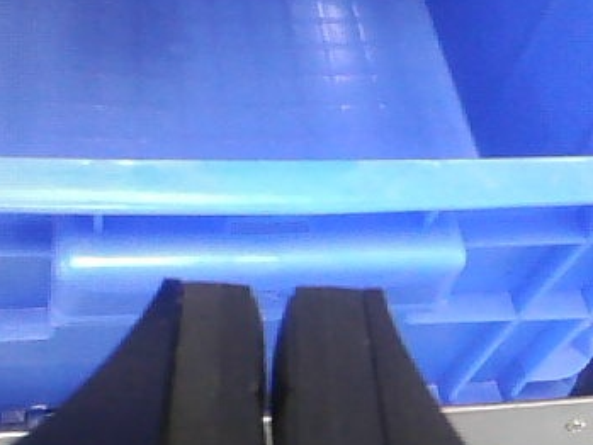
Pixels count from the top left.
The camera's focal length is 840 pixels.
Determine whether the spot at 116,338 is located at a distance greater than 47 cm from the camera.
No
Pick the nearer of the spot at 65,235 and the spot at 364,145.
The spot at 65,235
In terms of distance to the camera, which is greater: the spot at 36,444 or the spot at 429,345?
The spot at 429,345
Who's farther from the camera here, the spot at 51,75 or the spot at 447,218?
The spot at 51,75
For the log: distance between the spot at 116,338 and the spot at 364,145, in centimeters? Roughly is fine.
20 cm
